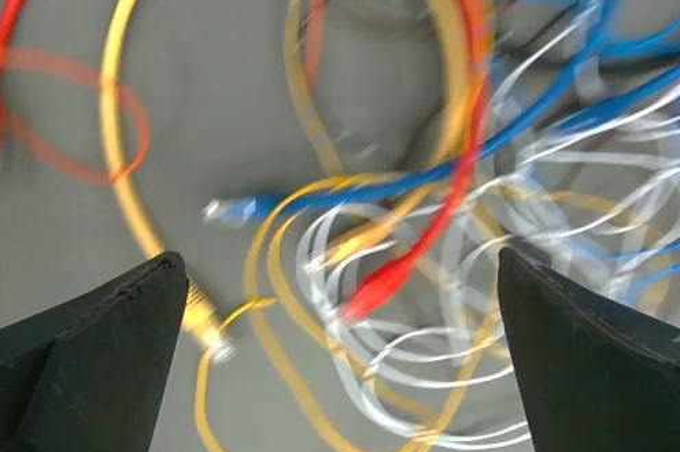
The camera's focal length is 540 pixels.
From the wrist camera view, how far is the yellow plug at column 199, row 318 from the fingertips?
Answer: about 12.7 cm
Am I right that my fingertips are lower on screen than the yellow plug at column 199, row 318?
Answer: no
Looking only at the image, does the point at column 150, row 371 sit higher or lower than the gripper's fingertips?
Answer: lower
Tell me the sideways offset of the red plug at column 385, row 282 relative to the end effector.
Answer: right 2.2 cm
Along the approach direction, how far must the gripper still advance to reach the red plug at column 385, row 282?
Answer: about 4.9 cm
